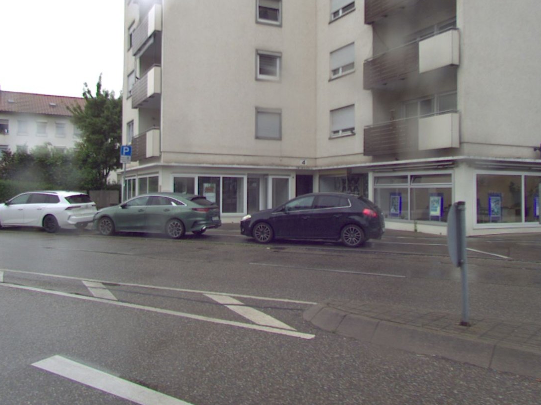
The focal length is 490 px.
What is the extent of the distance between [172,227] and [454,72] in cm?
1207

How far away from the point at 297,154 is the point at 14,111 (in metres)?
37.9

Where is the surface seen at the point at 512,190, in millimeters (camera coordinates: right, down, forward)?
(11814, -588, 25201)

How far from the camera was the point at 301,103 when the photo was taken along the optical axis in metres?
24.7

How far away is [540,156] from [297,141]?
10.5 m

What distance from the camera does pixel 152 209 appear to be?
15656 mm

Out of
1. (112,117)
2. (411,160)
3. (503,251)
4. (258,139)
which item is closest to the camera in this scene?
(503,251)

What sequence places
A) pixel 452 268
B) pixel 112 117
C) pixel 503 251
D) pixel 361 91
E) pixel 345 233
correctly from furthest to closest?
pixel 112 117
pixel 361 91
pixel 452 268
pixel 345 233
pixel 503 251

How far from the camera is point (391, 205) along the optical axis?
21.8 meters

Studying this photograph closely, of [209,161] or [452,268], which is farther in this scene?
[209,161]

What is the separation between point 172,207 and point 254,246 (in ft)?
13.3

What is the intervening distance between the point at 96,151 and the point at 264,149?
1814cm

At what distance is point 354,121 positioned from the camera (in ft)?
72.9

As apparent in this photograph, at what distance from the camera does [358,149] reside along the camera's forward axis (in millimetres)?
22112

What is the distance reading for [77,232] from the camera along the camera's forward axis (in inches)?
664

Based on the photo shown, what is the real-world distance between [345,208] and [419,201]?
32.6ft

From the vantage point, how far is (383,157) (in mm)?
20789

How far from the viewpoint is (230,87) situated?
22819 mm

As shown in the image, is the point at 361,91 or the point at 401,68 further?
the point at 361,91

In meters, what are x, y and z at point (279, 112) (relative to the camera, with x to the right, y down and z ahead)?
(0.42, -4.27, 24.09)

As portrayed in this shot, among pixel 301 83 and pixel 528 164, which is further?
pixel 301 83

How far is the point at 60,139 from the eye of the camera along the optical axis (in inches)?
2035

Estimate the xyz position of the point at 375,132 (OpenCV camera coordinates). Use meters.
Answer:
(4.26, -2.77, 20.35)
